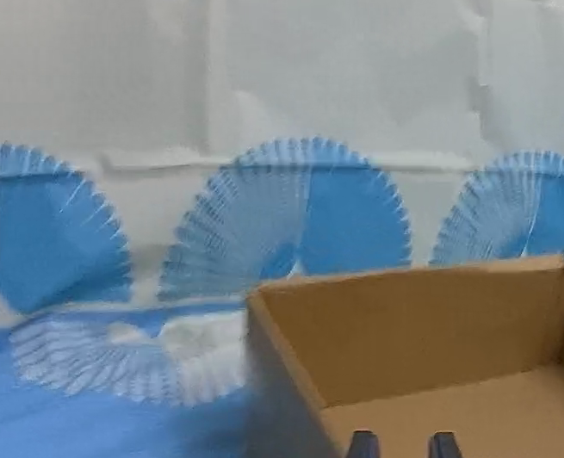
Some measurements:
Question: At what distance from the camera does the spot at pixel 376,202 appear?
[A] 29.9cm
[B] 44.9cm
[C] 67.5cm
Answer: C

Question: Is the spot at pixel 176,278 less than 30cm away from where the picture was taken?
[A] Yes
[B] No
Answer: B

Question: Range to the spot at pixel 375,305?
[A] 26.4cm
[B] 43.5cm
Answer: B

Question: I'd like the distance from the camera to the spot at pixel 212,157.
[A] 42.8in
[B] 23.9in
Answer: B

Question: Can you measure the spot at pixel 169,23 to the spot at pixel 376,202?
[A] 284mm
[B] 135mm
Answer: A

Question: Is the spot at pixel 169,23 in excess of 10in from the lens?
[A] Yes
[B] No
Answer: A

